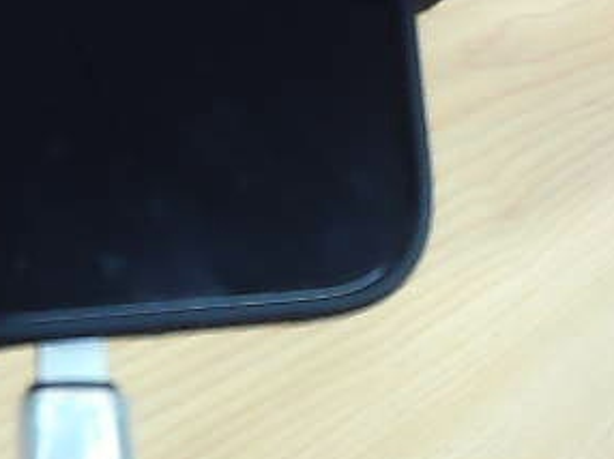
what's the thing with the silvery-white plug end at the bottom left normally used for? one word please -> charging
Depth order question: does the table at <458, 434> come after the point at <71, 329> going away from the camera? (yes/no) -> Yes
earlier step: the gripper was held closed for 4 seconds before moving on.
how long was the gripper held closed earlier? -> it was held closed for 4 seconds.
What's the camera depth reading for the point at <35, 215>? (Unit: m) Round it. Leave out the unit. -> 0.09
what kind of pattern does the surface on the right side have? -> it has a light wood grain with soft streaks running across it.
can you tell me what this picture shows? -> a blurry close-up of the corner of a dark device with a rounded edge, lying on a pale wooden surface with a whitish connector at its bottom edge.
Between the point at <1, 86> and the point at <454, 43>, which is at greater depth? -> point at <454, 43>
Any idea how far the point at <71, 329> is from the table at <458, 434>? (Unit: m) Round it. Leave out the unit. -> 0.20
